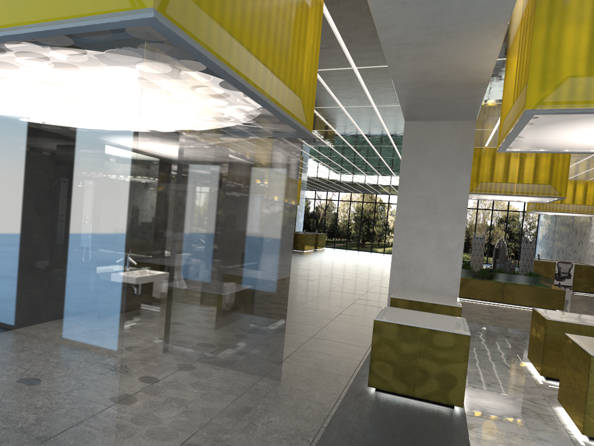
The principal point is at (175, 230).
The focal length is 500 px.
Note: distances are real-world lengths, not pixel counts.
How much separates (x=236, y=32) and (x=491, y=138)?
15.9m

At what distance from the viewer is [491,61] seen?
7964 millimetres

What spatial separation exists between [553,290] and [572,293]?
991cm

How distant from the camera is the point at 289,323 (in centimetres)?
1233

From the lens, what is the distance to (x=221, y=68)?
4.45m

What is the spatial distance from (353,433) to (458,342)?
226 cm

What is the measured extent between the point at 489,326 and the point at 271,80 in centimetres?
1227

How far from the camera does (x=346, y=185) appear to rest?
42.2 metres

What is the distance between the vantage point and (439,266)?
493 inches

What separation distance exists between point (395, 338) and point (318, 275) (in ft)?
55.6

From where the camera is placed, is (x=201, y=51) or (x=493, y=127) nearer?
(x=201, y=51)

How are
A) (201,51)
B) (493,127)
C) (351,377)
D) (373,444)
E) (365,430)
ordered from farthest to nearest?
(493,127)
(351,377)
(365,430)
(373,444)
(201,51)

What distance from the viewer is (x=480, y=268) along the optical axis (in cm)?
2096

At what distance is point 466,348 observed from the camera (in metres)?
7.01

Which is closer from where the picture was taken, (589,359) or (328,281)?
(589,359)

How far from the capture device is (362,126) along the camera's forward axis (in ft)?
54.9

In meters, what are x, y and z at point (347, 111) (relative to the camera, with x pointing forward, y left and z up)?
(14.62, -5.06, 3.52)

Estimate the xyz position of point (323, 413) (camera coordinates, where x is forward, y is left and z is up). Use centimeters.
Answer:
(665, -196, -246)

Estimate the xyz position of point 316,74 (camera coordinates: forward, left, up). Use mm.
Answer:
(7648, -2167, 2406)

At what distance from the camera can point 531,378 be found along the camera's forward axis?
30.0 feet

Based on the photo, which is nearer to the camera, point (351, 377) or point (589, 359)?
point (589, 359)

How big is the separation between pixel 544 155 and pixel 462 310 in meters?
6.71

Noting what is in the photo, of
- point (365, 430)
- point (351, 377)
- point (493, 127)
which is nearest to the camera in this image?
point (365, 430)
